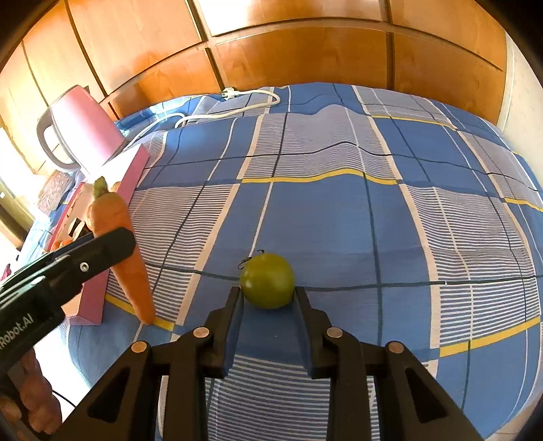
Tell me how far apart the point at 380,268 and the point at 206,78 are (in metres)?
0.522

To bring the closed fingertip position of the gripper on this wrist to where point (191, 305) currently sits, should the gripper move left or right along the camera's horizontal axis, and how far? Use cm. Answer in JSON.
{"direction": "left", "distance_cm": 5.7}

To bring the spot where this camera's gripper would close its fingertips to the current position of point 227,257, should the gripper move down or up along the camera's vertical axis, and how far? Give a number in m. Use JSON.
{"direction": "up", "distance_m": 0.020}

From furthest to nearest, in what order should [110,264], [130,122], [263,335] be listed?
1. [130,122]
2. [263,335]
3. [110,264]

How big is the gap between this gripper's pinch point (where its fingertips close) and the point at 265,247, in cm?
4.2

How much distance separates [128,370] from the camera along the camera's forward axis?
0.051 metres

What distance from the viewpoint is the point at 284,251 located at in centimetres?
15.4

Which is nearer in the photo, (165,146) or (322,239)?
(322,239)

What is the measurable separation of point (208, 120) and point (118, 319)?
31.2 centimetres

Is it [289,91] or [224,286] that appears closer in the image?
[224,286]

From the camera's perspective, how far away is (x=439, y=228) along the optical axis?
0.430 feet

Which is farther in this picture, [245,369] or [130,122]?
[130,122]

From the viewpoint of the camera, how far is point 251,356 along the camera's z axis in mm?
113

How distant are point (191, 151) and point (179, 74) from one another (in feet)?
0.991

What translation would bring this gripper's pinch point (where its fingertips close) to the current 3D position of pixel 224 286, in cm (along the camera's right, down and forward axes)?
(-3.2, -0.1, 1.7)

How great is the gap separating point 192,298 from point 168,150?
0.907 feet

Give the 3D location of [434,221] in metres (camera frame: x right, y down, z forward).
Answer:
(0.144, -0.014, 0.136)

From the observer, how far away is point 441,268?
109 millimetres

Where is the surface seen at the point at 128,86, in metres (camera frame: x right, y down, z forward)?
(-0.394, -0.428, 0.377)

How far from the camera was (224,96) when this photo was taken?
401 mm

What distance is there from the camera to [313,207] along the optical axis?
17.3 cm

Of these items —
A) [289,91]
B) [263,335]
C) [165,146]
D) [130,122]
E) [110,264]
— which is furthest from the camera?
[130,122]

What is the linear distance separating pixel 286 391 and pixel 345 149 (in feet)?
0.744

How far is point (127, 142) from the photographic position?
41.5 centimetres

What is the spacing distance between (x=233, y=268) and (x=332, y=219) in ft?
0.282

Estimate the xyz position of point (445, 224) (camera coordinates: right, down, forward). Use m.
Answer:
(0.155, -0.011, 0.132)

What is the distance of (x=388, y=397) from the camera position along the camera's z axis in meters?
0.046
